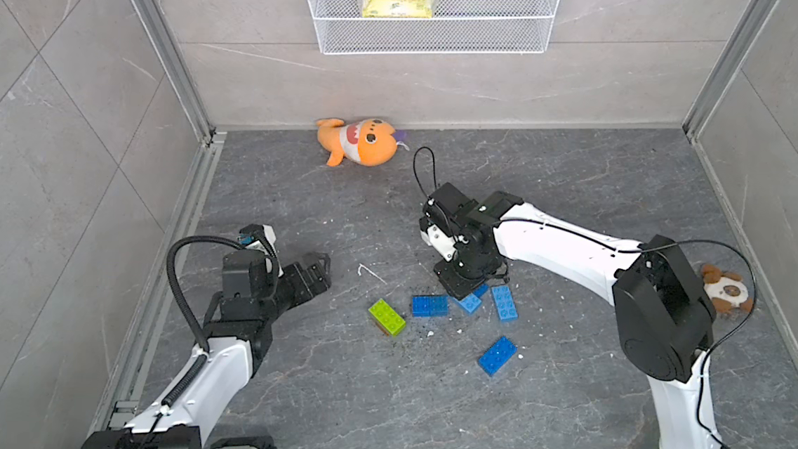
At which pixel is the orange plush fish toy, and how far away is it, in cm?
(371, 142), 108.3 cm
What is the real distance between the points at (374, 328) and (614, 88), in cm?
75.9
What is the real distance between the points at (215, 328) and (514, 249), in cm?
39.3
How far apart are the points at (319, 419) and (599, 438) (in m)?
0.446
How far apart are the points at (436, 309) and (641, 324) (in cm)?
46.5
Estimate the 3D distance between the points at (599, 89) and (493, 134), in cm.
26.3
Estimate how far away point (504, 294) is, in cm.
94.6
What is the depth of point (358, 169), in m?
1.149
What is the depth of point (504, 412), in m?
0.829
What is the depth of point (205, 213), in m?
1.084
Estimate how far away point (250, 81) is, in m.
1.174
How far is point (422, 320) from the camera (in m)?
0.926
